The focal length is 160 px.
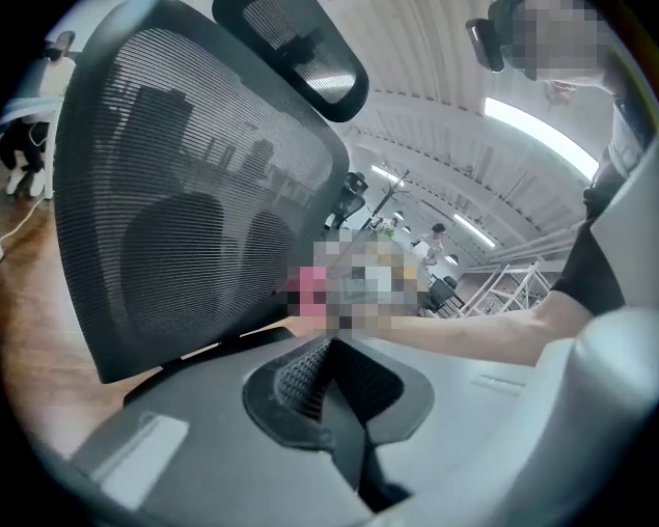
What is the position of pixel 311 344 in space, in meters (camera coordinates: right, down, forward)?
(-0.011, 0.051, 0.091)

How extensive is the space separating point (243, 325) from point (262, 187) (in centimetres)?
26.2

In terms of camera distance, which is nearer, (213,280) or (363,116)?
(213,280)

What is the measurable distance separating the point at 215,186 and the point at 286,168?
5.10 inches

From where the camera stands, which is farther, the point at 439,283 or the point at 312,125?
the point at 439,283

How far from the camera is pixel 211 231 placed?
0.184 metres

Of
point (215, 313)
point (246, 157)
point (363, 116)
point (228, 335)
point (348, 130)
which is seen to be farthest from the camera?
point (348, 130)

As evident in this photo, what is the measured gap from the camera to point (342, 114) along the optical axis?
10.73 inches

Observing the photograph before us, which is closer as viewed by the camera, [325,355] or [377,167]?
[325,355]

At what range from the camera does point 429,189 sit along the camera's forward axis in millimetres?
3955

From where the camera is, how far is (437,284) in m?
2.930

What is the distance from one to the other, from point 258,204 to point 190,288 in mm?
164

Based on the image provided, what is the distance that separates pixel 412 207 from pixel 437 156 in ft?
7.023

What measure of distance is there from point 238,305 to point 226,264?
85 millimetres

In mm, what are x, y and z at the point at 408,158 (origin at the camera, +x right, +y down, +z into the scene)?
(1856, -2477, 3017)

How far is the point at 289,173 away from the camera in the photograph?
0.255 meters

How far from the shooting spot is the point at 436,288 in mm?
2873

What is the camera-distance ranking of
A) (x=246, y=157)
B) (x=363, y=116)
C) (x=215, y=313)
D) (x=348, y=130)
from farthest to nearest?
(x=348, y=130) > (x=363, y=116) > (x=215, y=313) > (x=246, y=157)

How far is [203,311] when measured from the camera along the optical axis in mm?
204

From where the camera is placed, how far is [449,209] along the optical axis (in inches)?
148.00

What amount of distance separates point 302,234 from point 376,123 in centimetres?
426.7

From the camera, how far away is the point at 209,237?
7.22 inches

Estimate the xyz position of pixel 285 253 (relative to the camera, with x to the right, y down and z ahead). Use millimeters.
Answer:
(-90, -20, 316)
